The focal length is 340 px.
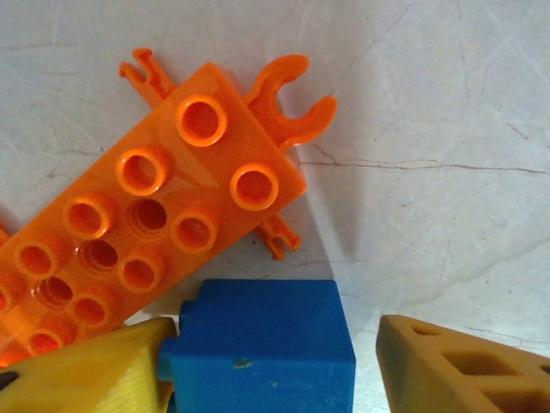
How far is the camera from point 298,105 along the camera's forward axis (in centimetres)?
8.2

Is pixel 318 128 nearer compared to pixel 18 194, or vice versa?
pixel 318 128

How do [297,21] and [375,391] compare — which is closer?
[297,21]

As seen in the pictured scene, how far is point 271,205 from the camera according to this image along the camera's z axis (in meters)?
0.070

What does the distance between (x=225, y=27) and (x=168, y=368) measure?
0.259ft

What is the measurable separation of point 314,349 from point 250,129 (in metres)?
0.047

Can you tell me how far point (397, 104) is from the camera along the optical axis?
81mm

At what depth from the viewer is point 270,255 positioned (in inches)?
3.74

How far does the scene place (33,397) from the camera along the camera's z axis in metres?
0.058

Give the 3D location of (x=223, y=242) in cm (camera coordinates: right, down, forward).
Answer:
(-1.0, 0.7, 7.3)

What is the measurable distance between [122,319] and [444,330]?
0.249ft

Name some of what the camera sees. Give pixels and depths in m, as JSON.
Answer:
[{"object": "orange brick", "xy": [155, 232], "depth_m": 0.075}, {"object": "blue brick", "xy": [258, 318], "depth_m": 0.081}]

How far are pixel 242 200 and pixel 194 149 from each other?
0.045 feet

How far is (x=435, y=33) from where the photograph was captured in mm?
76

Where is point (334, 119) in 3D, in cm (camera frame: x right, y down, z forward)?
(1.6, -2.2, 8.3)

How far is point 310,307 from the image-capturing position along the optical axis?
8.5 centimetres

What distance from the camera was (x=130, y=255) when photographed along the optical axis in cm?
7.3
